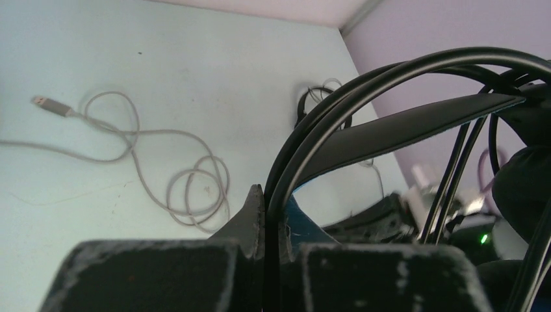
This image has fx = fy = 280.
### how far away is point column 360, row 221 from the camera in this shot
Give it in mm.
about 345 millimeters

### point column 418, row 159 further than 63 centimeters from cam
yes

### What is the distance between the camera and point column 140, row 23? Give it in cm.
about 57.2 centimeters

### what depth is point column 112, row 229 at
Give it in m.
about 0.425 meters

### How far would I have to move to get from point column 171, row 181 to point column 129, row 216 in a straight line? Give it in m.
about 0.087 meters

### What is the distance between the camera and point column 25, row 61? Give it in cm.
about 44.3 centimeters

